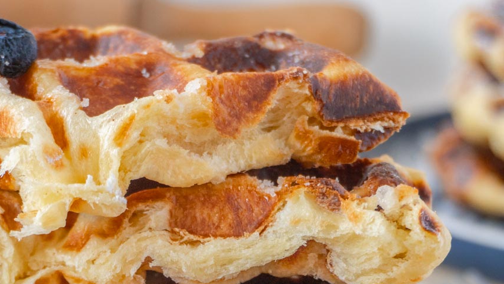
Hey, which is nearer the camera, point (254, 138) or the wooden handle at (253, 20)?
Point (254, 138) is in front.

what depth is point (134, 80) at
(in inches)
Depth: 12.1 in.

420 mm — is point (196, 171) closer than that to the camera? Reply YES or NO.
YES

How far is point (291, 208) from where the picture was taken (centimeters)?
Estimated at 29.3 cm.

